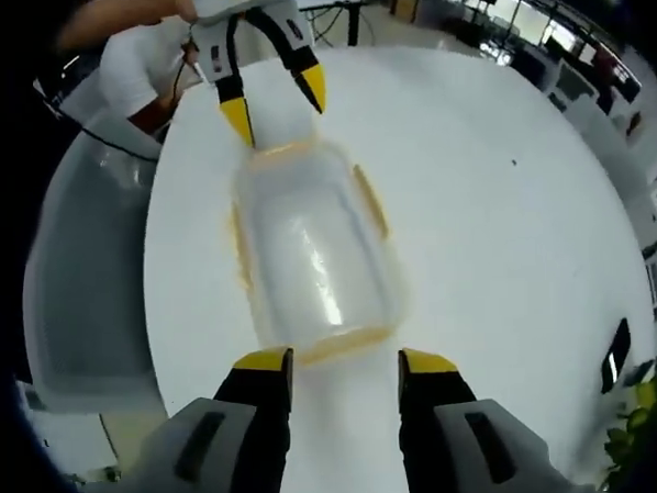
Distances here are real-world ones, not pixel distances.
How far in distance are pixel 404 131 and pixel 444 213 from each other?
5.65 inches

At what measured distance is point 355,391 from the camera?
0.18 meters

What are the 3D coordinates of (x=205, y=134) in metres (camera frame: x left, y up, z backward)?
(0.211, 0.190, -0.324)

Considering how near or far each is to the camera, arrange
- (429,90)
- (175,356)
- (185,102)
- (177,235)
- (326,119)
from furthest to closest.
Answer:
1. (185,102)
2. (429,90)
3. (326,119)
4. (177,235)
5. (175,356)

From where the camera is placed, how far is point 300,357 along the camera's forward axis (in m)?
0.20

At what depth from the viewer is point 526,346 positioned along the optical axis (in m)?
0.18

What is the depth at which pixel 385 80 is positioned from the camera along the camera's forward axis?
362 mm

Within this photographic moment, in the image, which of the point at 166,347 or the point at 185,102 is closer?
the point at 166,347

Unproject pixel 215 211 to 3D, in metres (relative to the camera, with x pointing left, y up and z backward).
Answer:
(0.138, 0.043, -0.260)

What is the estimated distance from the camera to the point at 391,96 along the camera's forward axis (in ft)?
1.11

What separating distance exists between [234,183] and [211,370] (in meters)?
0.22

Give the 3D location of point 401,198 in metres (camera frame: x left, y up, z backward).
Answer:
(-0.083, 0.055, -0.253)

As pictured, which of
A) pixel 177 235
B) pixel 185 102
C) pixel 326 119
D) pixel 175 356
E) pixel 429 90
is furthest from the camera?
pixel 185 102

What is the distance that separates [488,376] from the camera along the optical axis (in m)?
0.17

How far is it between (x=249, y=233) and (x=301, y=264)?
0.07m

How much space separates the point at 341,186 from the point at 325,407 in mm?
234

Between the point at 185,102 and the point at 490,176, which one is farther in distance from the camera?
the point at 185,102

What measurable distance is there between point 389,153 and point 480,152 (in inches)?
6.16

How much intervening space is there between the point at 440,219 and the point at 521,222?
135 mm

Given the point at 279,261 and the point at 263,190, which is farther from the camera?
the point at 263,190

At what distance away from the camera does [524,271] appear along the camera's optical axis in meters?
0.21

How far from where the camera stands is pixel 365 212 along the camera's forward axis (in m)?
0.25

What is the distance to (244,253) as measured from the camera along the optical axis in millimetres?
238
